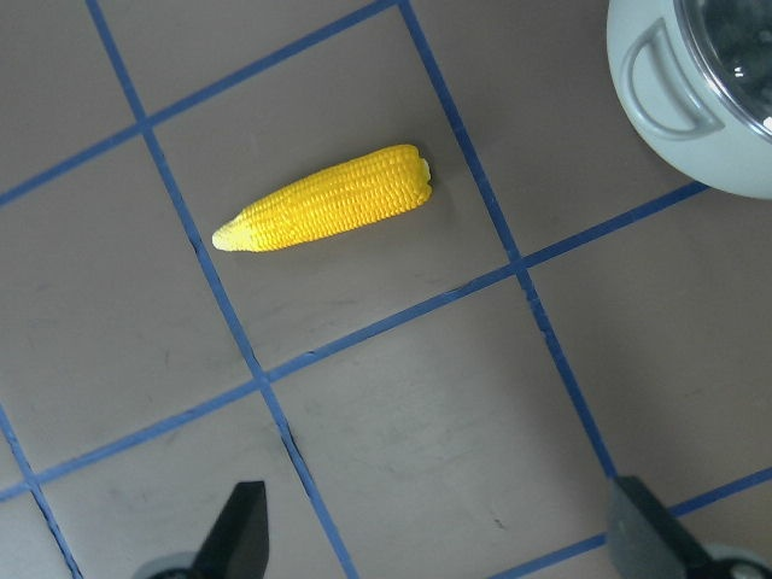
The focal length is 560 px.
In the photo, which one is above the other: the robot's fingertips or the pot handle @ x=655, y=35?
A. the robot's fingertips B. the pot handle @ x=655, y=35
B.
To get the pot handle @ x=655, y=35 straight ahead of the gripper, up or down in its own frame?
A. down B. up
B.
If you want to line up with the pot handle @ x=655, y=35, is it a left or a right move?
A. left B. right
B.
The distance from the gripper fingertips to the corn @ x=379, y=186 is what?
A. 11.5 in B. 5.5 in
A.
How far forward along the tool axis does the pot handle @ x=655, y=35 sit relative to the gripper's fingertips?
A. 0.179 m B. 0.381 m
A.
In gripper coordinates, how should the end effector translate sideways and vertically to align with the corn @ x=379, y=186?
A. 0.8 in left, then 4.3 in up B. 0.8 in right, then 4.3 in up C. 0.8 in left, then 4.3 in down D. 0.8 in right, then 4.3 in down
A.
